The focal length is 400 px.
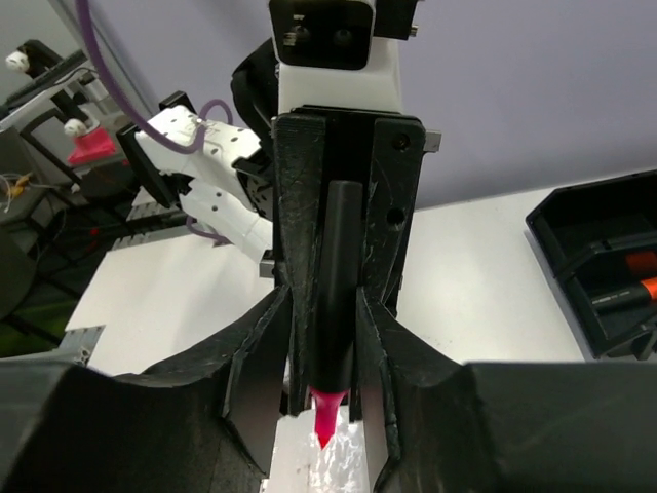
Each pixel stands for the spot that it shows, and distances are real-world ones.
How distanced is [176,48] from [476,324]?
578 millimetres

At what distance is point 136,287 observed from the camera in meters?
0.797

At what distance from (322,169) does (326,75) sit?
4.5 centimetres

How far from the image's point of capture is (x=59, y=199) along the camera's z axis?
100.21 inches

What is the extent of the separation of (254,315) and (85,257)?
8.669 ft

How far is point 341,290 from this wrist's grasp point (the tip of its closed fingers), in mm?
10

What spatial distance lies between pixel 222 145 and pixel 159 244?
57.6 cm

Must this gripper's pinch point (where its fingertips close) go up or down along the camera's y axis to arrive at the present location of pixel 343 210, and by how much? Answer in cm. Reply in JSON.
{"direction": "up", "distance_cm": 3.1}

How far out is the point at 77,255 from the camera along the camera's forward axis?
2361 mm

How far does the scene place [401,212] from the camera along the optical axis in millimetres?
173

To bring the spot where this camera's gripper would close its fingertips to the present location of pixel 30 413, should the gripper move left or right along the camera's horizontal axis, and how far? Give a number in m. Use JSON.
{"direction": "left", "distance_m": 0.019}

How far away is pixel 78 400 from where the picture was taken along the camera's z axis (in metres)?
0.034

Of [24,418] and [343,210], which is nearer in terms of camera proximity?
[24,418]

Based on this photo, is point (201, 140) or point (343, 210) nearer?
point (343, 210)

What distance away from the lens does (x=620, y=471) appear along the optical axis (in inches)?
1.14

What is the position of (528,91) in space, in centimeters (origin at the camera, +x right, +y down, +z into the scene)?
(30.0, -23.8, 62.8)

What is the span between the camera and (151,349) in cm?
67.6

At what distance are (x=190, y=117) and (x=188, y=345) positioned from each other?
39.4cm

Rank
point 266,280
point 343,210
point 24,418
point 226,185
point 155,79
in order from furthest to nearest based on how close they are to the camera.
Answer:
point 266,280
point 155,79
point 226,185
point 343,210
point 24,418

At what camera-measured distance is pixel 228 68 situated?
0.592 metres

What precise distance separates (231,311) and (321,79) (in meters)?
0.567

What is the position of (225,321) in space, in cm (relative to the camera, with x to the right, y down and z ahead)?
(-18.8, 13.1, 67.5)

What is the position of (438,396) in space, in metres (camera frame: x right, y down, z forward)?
(0.008, 0.013, 0.033)

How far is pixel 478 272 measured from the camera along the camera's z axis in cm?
61.9

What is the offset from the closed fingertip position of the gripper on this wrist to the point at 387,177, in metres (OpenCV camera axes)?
(0.027, -0.047, 0.023)

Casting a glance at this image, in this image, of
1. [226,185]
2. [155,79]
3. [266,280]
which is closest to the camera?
[226,185]

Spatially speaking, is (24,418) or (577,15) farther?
(577,15)
